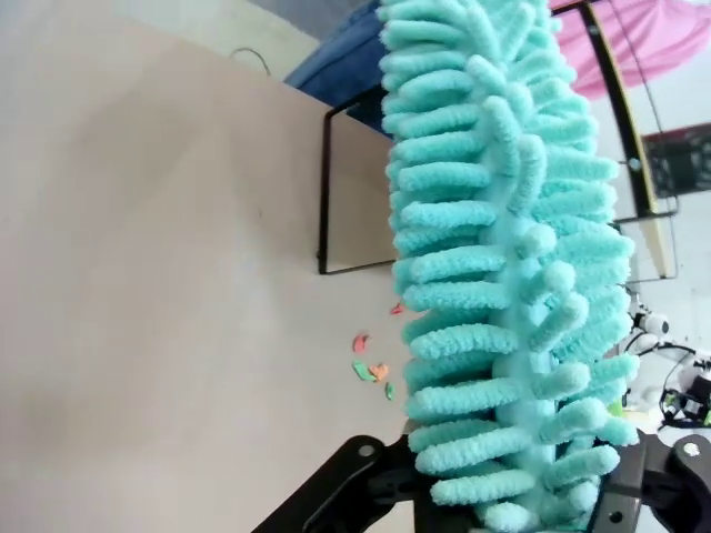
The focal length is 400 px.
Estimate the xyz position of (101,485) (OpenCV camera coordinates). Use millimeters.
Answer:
(-233, 177, 273)

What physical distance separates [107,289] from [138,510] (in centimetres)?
21.5

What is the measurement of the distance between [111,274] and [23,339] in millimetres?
113

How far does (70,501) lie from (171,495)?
0.122 meters

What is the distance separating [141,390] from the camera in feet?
1.124

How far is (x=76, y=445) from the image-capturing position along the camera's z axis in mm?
260

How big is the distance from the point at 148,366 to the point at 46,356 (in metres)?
0.114

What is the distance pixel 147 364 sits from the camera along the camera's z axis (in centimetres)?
35.4

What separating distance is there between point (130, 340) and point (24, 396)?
12.7cm

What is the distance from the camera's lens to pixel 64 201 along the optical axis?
0.283 meters

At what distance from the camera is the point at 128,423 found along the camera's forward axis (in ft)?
1.049

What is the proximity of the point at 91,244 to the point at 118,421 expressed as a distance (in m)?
0.165

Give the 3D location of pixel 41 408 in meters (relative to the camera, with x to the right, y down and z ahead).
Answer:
(-0.258, 0.097, 0.238)

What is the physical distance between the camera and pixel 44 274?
0.860 ft

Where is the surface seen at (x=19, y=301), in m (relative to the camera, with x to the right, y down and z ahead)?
(-0.273, 0.011, 0.235)

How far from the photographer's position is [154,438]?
344 mm

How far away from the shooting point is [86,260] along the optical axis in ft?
1.001

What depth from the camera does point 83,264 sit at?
30.3cm
